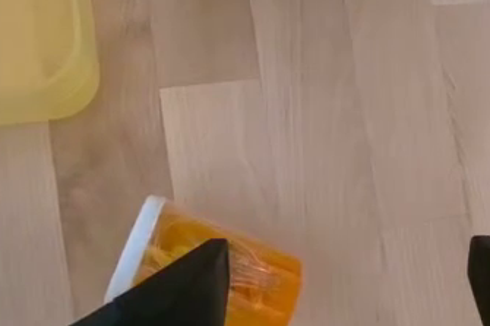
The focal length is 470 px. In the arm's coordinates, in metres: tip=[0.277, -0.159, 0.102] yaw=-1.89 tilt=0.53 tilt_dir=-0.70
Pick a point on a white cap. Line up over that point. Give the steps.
White cap: at (136, 247)
Where the gripper would land: (282, 257)
Error right in the picture ≈ -0.055 m
Error up in the picture ≈ 0.003 m
Picture right, in the arm's axes = (cos(yaw), sin(yaw)) = (cos(-1.89), sin(-1.89)) = (-0.314, -0.949)
Picture up, in the arm's axes = (-sin(yaw), cos(yaw)) = (0.949, -0.314)
Move = error right × picture right + error up × picture up = -0.055 × (-0.314, -0.949) + 0.003 × (0.949, -0.314) = (0.020, 0.051) m
New position = tip + move = (0.277, -0.159) + (0.020, 0.051) = (0.297, -0.108) m
Length of the move = √(0.020² + 0.051²) = 0.055 m
Lined up before the move (within 0.02 m)? 0.055 ≥ 0.02, so no
